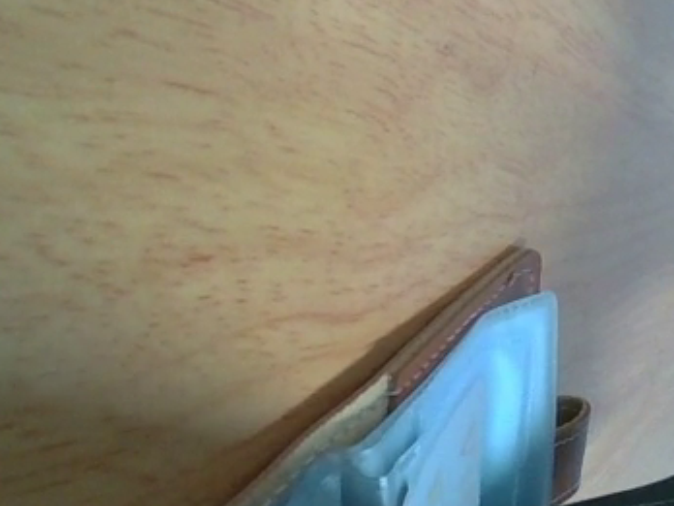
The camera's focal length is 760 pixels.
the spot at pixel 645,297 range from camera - 10.2 in
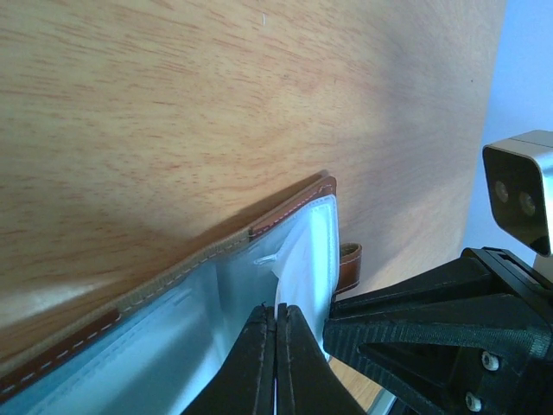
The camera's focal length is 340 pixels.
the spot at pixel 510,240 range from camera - 22.3 in
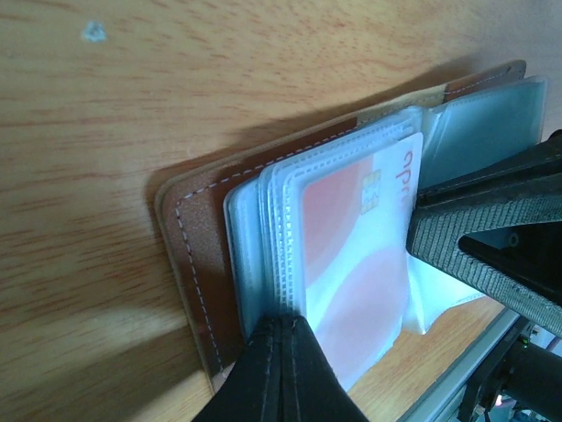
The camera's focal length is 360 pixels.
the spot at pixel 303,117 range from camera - 3.5 in
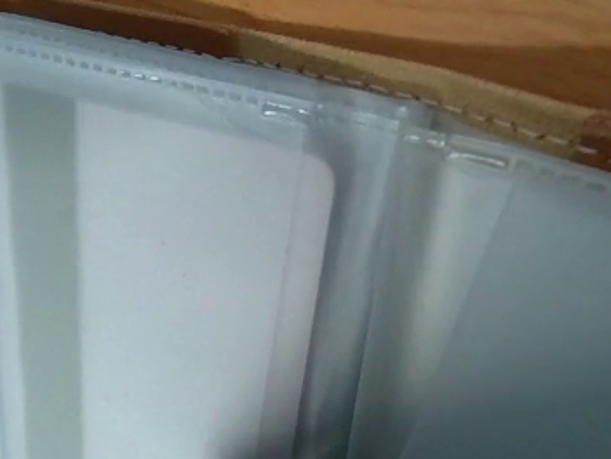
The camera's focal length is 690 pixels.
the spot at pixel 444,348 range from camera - 2.7 in
